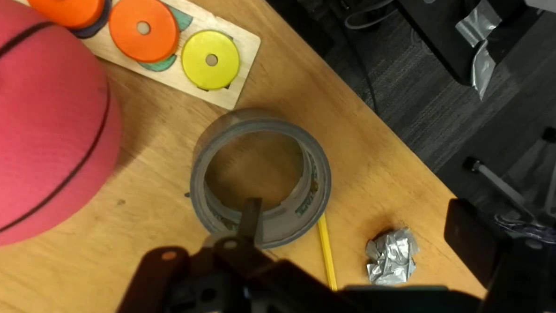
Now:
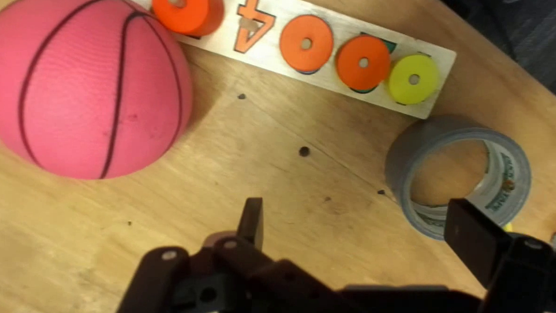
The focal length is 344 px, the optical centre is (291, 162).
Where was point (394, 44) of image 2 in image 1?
[191, 18]
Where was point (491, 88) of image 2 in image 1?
[302, 84]
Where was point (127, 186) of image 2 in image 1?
out of view
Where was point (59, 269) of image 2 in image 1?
out of view
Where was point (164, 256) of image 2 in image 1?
on the gripper
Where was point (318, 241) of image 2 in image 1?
[109, 256]
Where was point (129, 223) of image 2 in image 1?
out of view
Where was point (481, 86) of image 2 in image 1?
[292, 82]
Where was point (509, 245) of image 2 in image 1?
on the gripper
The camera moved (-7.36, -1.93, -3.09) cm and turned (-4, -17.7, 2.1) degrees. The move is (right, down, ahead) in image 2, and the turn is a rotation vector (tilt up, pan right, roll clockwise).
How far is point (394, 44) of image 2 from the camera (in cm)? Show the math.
Same point in image 1: (191, 18)
Lens distortion: small
Corrected for the turn = (191, 18) rotated by (4, 17.7, -2.1) degrees = (293, -3)
Shift in x = 293 - 394 = -101 px
Pixels from centre = 293 - 291 = 2 px
Depth = (focal length · move right - pixels from centre · move ahead) / shift = (344 · (-7.36) - 2 · (-3.09)) / (-101) = (-2531.84 - (-6.18)) / (-101) = -2525.66 / (-101) = 25.0 cm
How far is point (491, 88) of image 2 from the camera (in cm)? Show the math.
Same point in image 1: (302, 84)
Lens distortion: small
Corrected for the turn = (302, 84) rotated by (4, 17.7, -2.1) degrees = (411, 50)
Shift in x = 411 - 491 = -80 px
Pixels from centre = 411 - 291 = 120 px
Depth = (focal length · move right - pixels from centre · move ahead) / shift = (344 · (-7.36) - 120 · (-3.09)) / (-80) = (-2531.84 - (-370.8)) / (-80) = -2161.04 / (-80) = 27.0 cm
